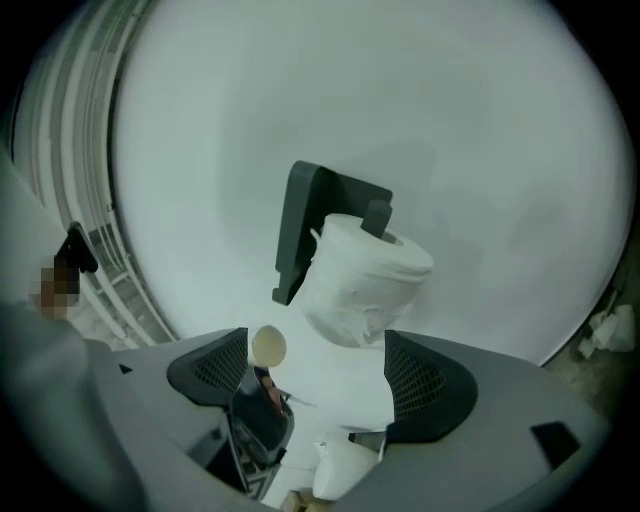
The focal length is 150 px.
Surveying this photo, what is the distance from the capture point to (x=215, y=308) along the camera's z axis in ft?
1.482

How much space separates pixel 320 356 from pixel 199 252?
43.0 cm

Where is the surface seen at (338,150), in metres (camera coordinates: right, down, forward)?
(0.024, -0.130, 0.164)

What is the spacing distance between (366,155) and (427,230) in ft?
0.398

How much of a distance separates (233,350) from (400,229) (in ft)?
0.683

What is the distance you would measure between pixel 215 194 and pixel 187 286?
0.447 m

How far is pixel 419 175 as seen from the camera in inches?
5.77

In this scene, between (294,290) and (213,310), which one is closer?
(294,290)

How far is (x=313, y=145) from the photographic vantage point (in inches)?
6.65

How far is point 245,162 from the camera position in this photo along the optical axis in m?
0.204

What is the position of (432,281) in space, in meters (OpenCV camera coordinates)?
(0.170, 0.039, 0.193)

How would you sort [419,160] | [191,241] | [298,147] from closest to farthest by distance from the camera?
1. [419,160]
2. [298,147]
3. [191,241]

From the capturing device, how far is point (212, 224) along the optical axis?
0.924 feet

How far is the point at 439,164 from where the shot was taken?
132 mm

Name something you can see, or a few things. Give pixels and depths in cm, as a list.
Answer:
- black holder (299, 231): 13.0 cm

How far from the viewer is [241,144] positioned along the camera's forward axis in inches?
7.55

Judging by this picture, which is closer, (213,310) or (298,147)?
(298,147)

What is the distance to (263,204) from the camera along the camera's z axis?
0.745 feet
